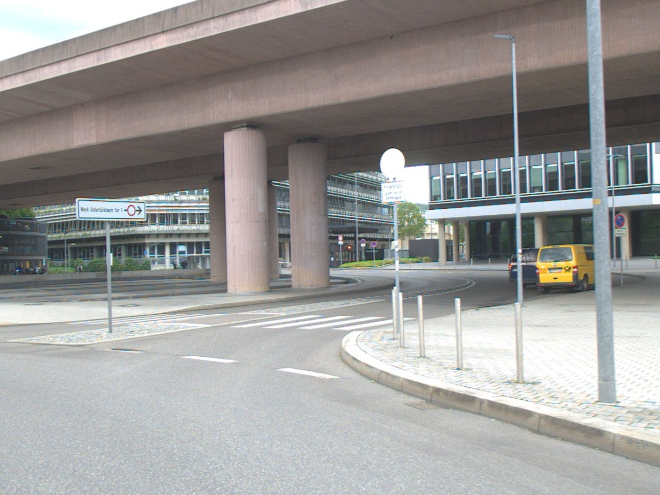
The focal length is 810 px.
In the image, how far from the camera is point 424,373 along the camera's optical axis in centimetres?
1059

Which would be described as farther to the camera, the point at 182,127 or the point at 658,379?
the point at 182,127

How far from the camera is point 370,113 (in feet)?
119

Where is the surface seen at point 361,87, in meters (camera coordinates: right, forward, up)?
(1.28, 33.61, 6.30)

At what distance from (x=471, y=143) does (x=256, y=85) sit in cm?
1559

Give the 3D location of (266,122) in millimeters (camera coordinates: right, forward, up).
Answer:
(-2990, 38030, 5587)

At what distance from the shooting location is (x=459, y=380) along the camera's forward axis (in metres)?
9.86

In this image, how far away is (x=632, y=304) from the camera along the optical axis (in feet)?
82.8

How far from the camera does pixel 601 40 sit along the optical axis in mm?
8227

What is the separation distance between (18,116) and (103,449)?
147ft

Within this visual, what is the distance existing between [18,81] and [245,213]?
14225 mm

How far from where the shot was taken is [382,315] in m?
24.2

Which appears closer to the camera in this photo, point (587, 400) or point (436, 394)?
point (587, 400)

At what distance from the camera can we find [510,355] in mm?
12510

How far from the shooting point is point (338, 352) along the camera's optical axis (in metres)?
15.1

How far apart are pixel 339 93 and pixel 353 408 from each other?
1037 inches

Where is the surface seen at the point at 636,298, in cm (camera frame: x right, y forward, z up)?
(1012, 2693, -161)

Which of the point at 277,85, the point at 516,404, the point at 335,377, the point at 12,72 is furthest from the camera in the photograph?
the point at 12,72

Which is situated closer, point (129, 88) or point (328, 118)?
point (328, 118)

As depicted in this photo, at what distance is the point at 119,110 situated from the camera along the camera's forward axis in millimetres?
42802

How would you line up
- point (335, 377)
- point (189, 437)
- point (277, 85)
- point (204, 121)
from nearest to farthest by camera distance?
point (189, 437) < point (335, 377) < point (277, 85) < point (204, 121)

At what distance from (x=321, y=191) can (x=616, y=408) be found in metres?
34.3

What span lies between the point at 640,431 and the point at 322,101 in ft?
95.3
